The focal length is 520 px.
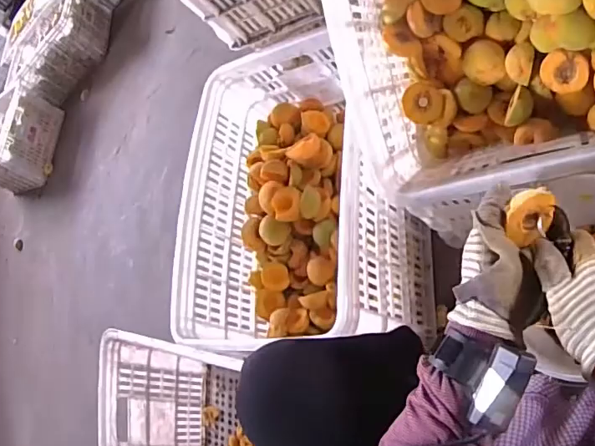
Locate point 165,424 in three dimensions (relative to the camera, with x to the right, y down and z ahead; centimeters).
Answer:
(-32.1, 42.2, 102.9)

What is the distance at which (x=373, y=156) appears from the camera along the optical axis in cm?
55.9

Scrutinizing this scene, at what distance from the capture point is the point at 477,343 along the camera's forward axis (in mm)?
398

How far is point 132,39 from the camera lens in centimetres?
194.7

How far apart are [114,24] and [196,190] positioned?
164.9 centimetres

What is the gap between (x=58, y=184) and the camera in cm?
206.2

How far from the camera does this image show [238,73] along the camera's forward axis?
3.216 feet

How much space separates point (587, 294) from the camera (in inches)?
13.80

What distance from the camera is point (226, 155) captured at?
100.0 centimetres

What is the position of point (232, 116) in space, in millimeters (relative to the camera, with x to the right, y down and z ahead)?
(-138, -203, 1019)

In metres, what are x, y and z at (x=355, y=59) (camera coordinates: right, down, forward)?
(0.059, -0.179, 0.549)

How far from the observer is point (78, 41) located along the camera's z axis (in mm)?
1997

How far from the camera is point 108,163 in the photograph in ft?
5.712
